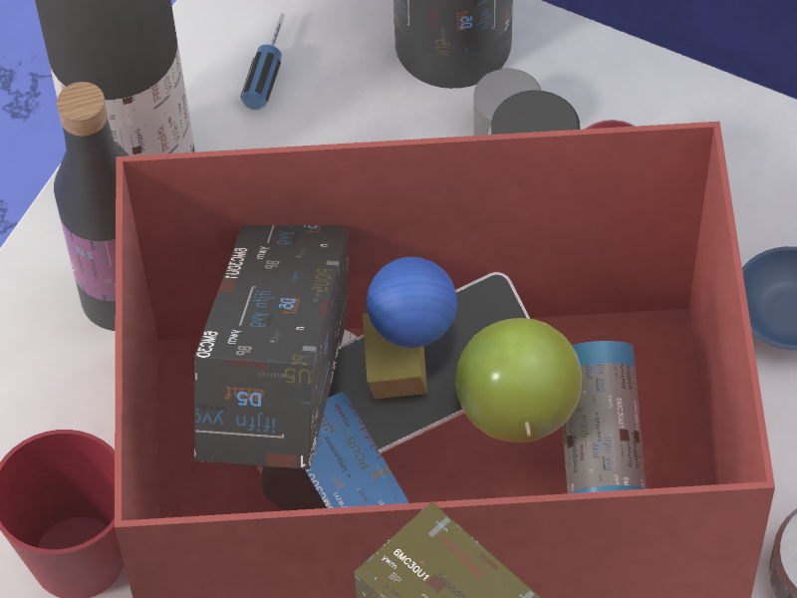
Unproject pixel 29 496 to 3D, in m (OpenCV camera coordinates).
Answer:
(-0.242, 0.129, 1.666)

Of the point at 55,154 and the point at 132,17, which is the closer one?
the point at 132,17

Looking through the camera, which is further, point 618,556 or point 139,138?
point 139,138

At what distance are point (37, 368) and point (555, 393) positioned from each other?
0.400 metres

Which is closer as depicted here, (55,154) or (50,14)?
(50,14)

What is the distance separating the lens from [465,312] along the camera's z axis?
165.8 centimetres

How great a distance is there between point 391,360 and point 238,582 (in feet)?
0.594

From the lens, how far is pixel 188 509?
1.708m

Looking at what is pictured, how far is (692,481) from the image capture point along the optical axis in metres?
1.711

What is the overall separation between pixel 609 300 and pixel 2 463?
43.6cm

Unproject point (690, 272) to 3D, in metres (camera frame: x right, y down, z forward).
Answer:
(0.200, -0.018, 1.743)

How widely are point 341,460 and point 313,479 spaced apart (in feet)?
0.081

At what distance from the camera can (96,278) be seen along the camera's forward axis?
68.16 inches

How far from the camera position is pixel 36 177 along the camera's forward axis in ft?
9.852

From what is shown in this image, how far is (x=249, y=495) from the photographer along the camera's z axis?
171.3 cm

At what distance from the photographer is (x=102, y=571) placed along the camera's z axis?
64.85 inches

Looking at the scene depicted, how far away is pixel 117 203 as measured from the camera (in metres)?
1.578
